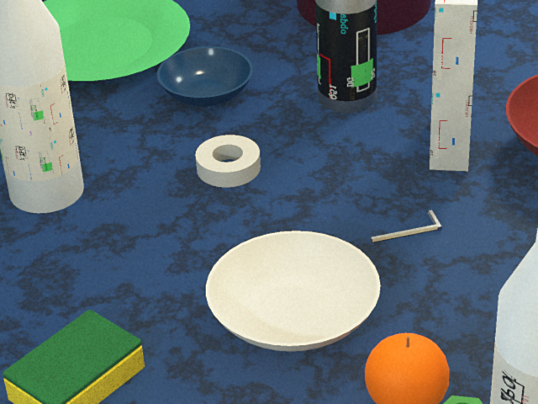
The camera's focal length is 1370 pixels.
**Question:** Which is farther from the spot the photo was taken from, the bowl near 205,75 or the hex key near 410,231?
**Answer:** bowl

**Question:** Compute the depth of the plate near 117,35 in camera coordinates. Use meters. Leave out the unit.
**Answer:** 1.64

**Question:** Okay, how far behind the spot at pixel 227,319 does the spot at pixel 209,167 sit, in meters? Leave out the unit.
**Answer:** 0.18

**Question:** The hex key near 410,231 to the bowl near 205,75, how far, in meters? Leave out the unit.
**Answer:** 0.36

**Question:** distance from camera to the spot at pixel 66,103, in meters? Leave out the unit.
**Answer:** 1.33

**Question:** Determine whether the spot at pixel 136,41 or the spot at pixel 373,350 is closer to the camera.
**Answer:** spot at pixel 373,350

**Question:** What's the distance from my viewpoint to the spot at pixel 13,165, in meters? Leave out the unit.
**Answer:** 1.35

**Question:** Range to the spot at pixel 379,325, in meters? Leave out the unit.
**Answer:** 1.22

